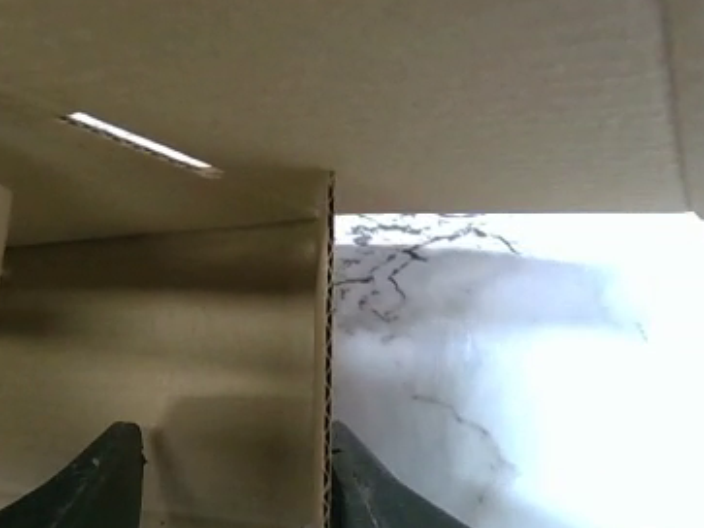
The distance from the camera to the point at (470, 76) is 0.099 meters.
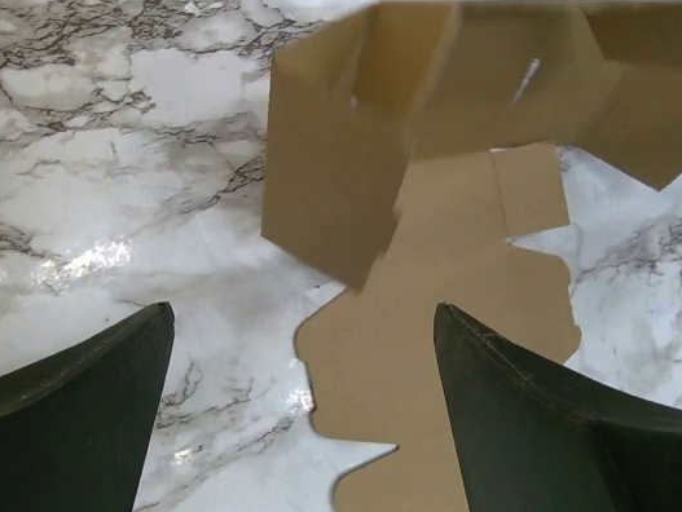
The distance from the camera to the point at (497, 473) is 0.100 meters.
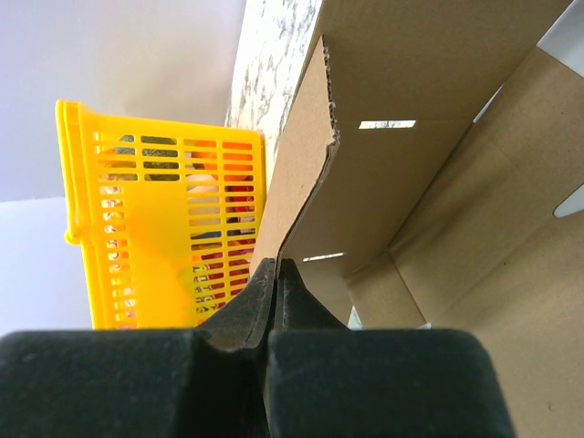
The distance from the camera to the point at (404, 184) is 0.201 meters.
